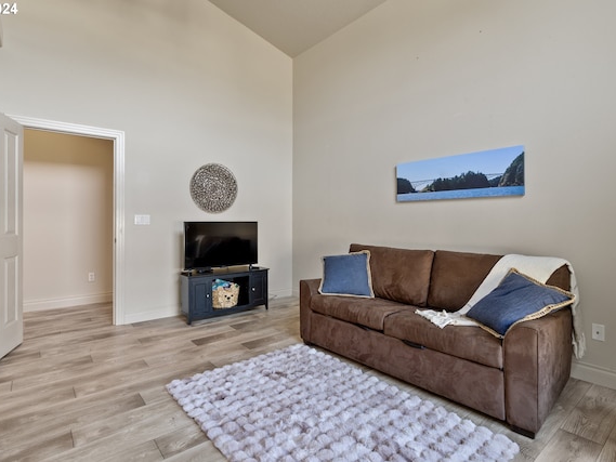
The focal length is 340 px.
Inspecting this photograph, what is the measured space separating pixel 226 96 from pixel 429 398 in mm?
4075

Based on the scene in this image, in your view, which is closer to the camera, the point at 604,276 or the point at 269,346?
the point at 604,276

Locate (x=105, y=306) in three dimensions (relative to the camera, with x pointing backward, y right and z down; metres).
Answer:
(-4.49, -2.61, 0.98)

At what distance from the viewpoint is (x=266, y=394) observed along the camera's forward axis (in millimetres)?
2164

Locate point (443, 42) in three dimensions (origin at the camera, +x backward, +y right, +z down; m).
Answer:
(-3.20, 1.27, -1.77)

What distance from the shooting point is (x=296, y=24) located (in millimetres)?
4352

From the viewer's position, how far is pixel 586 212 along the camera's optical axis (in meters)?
2.37

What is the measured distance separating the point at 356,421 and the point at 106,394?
5.21ft

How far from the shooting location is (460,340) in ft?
6.53

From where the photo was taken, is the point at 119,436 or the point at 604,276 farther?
the point at 604,276

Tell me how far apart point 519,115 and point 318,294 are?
2.18 meters

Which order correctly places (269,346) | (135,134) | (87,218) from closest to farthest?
(269,346) → (135,134) → (87,218)

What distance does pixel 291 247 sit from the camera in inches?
201

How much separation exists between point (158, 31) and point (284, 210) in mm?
2620

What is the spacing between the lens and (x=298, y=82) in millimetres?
4996

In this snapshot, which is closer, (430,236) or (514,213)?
(514,213)

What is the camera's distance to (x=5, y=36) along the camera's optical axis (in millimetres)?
3132

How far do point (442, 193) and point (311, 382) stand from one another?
205 centimetres

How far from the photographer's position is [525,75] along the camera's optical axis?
8.71 ft

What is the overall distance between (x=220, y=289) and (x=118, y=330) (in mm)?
1063

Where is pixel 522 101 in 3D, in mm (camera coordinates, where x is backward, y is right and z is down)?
(-2672, 1691, -1024)

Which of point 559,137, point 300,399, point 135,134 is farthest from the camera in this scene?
point 135,134

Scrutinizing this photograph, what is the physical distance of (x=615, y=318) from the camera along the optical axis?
2277 millimetres
